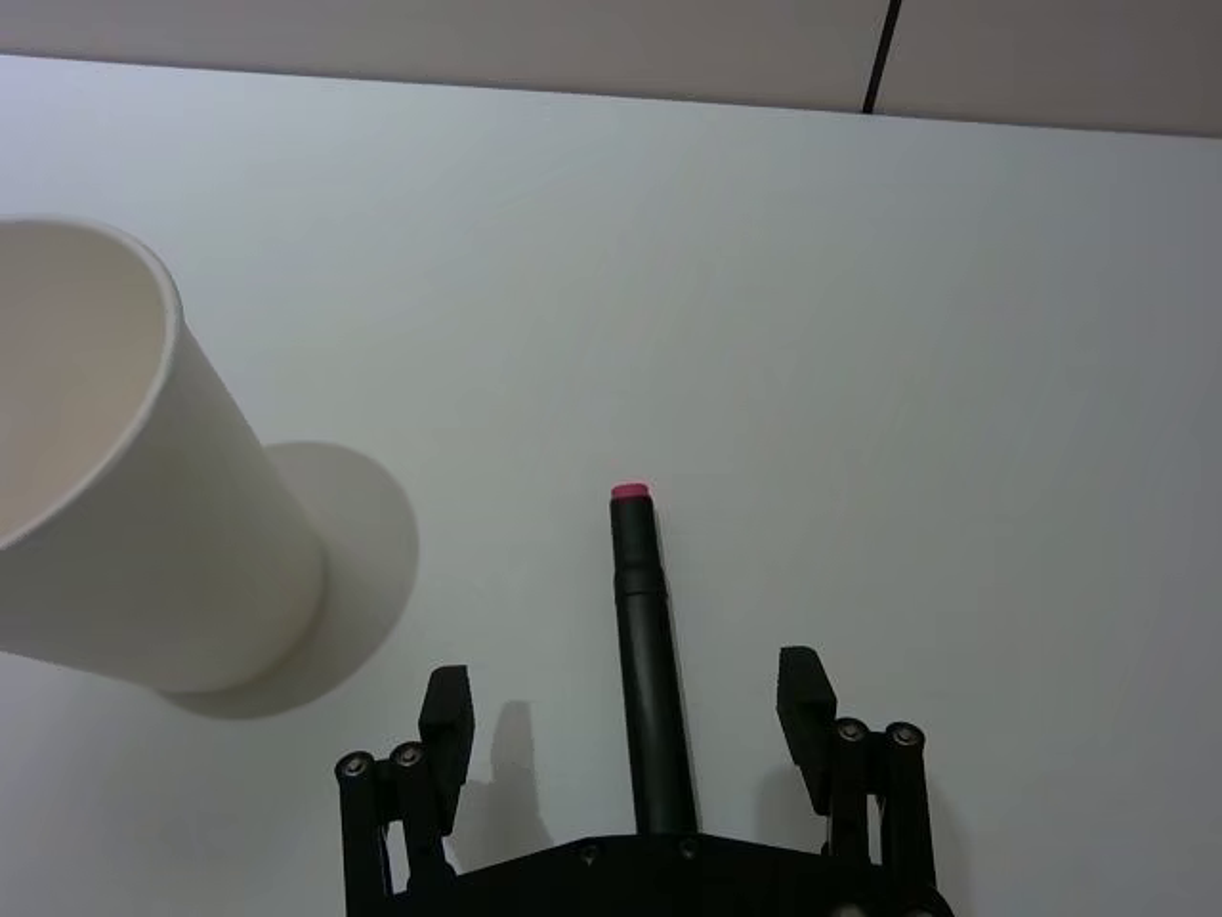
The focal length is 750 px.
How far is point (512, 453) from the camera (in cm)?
28.5
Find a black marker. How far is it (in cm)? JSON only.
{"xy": [663, 801], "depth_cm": 20.5}
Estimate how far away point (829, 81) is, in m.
0.34
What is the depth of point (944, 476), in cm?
27.2
